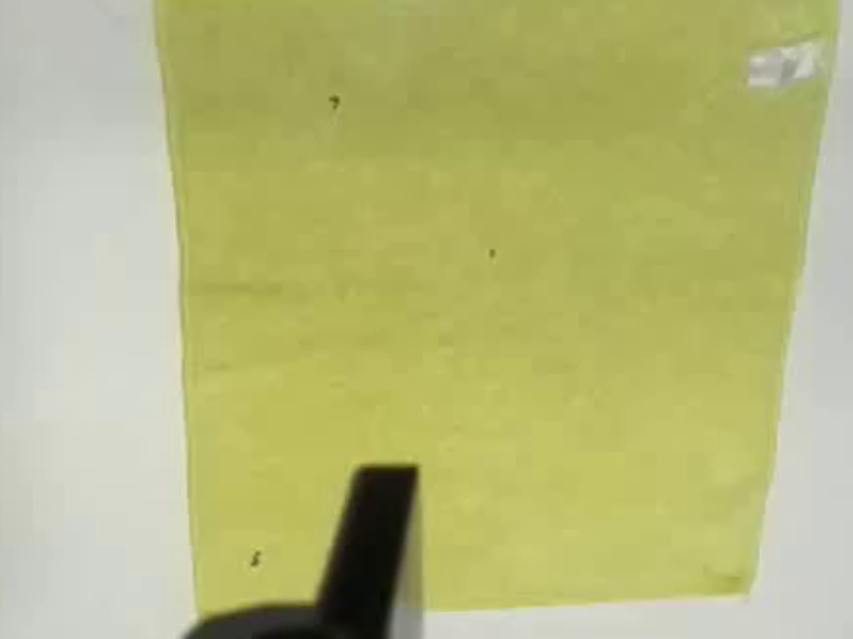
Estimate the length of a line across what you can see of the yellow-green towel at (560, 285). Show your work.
Physical span ≈ 31.3 cm
Edge pixels: (182, 294), (795, 281)
Apparent span = √((795 - 182)² + (294 - 281)²) = 613 px
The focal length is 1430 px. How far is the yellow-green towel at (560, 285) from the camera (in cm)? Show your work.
Distance from the camera = focal length · physical span / apparent span = 1430 · 31.3 / 613 = 73.0 cm
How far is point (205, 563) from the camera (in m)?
0.787
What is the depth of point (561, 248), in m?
0.720
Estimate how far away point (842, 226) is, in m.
0.732
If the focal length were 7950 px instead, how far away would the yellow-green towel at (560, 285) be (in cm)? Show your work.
Distance from the camera = focal length · physical span / apparent span = 7950 · 31.3 / 613 = 405.9 cm
